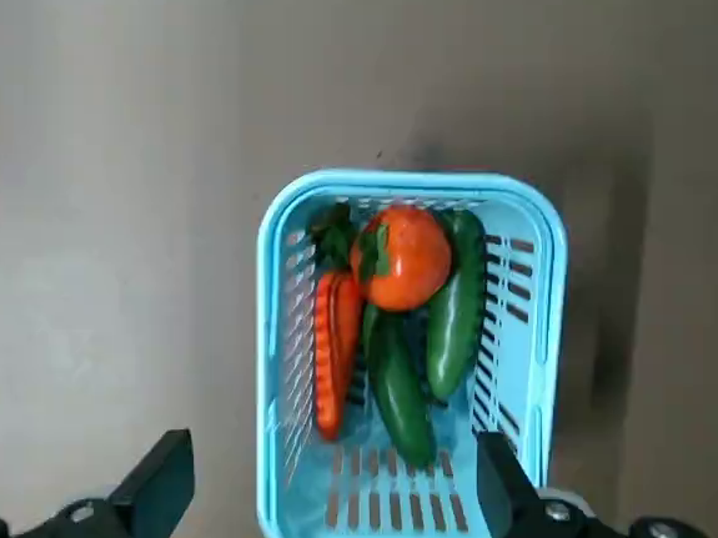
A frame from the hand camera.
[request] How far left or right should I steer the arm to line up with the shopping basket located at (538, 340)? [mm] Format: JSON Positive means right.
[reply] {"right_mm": 126}
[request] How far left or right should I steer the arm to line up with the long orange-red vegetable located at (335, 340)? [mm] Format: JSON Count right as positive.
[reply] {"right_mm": -19}
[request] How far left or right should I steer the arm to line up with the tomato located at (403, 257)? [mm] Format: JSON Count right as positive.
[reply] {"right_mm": 38}
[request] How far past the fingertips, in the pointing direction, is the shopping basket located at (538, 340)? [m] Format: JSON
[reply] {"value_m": 0.171}
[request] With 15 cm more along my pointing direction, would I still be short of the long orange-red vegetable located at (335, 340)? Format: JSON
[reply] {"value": true}
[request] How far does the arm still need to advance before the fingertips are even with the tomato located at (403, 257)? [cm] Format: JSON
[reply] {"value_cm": 22.6}
